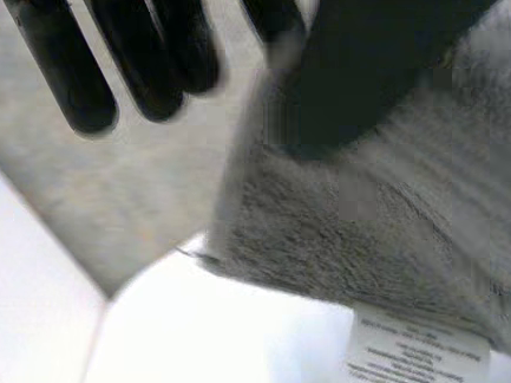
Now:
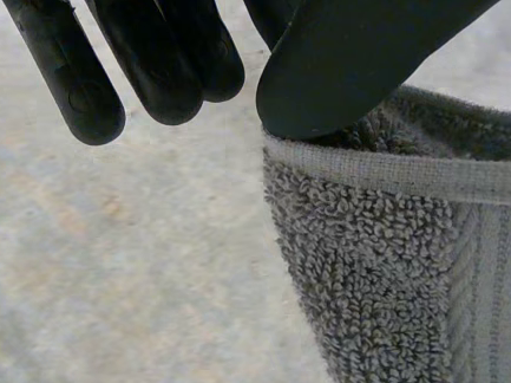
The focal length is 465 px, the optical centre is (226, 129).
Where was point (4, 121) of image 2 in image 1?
out of view
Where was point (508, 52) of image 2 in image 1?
out of view
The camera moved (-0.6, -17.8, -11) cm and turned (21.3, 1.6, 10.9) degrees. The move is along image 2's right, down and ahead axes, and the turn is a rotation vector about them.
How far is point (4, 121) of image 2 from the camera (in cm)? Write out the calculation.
Same point in image 1: out of view, so can't triangulate
Estimated depth ≈ 66.4 cm
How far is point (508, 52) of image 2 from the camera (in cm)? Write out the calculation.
Same point in image 1: out of view, so can't triangulate
Estimated depth ≈ 76.9 cm
